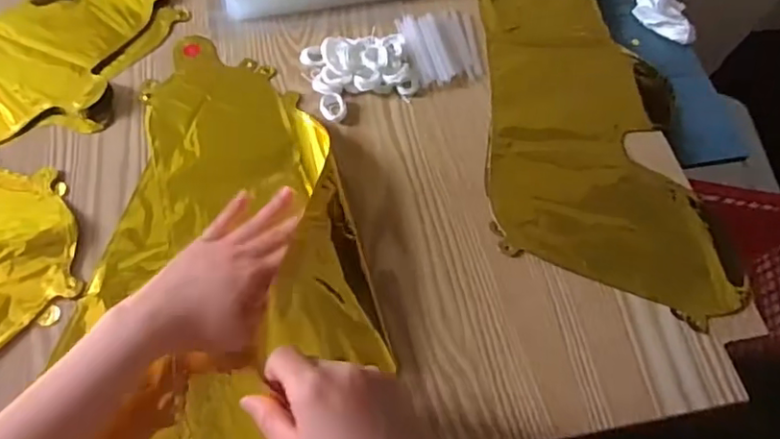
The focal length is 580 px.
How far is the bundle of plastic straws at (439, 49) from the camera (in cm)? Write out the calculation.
Edge pixels: (406, 53), (478, 38)
Physical size ≈ 7.2 cm
Size in pixels = √((478 - 406)² + (53 - 38)²) = 74 px
Distance = focal length · physical size / size in pixels = 580 · 7.2 / 74 = 56.4 cm
